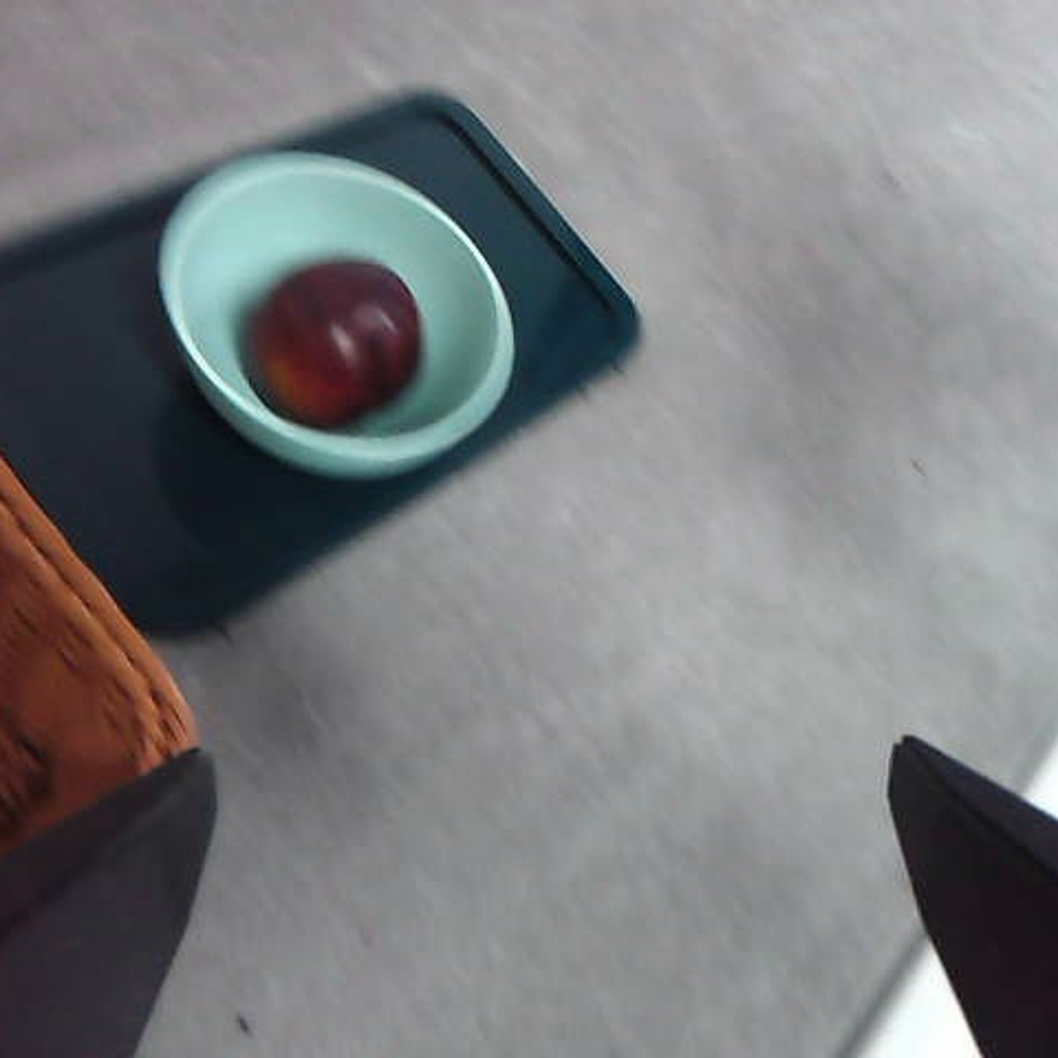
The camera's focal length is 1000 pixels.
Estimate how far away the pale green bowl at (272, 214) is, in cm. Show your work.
Physical span: about 13.0 cm
Edges: (235, 163), (431, 457)
Span in pixels = sqrt((431 - 235)^2 + (457 - 163)^2) = 353 px
Distance from the camera = focal length * physical span / span in pixels = 1000 * 13.0 / 353 = 36.8 cm
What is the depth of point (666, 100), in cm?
56.0
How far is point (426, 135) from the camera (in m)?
0.483
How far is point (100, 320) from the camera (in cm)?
38.3
